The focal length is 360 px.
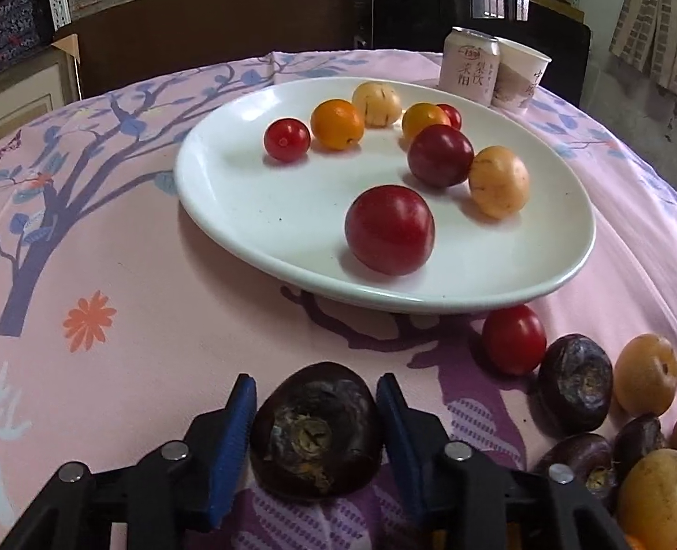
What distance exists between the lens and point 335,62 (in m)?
0.418

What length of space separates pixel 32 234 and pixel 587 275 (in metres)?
0.375

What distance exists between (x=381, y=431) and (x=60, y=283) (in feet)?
0.598

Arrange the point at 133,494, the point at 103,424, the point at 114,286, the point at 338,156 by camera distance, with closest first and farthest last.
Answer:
the point at 133,494
the point at 103,424
the point at 114,286
the point at 338,156

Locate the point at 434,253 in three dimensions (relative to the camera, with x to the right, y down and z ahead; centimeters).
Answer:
(4.9, -1.1, 17.6)

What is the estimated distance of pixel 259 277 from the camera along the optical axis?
0.165 meters

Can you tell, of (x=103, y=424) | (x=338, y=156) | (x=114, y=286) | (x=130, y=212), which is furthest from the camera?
(x=338, y=156)

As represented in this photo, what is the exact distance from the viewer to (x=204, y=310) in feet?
0.492

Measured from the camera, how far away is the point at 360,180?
0.217 m

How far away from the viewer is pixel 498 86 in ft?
1.147

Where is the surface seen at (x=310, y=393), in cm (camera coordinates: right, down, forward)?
(-0.8, 3.6, 10.3)

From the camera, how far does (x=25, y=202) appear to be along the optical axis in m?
0.209

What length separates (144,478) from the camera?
0.198 ft

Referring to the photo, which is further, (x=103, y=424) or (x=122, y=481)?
(x=103, y=424)

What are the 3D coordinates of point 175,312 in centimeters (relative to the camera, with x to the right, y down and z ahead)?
(-7.3, 1.6, 14.8)

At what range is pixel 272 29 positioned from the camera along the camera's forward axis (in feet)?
2.767

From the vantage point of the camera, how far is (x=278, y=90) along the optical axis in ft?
0.848

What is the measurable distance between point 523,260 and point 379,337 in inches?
3.68

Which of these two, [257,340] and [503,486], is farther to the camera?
[257,340]

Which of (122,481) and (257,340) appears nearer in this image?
(122,481)

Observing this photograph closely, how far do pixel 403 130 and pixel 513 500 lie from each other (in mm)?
240

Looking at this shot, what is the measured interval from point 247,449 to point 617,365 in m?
0.170

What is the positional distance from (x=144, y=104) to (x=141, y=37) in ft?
2.328
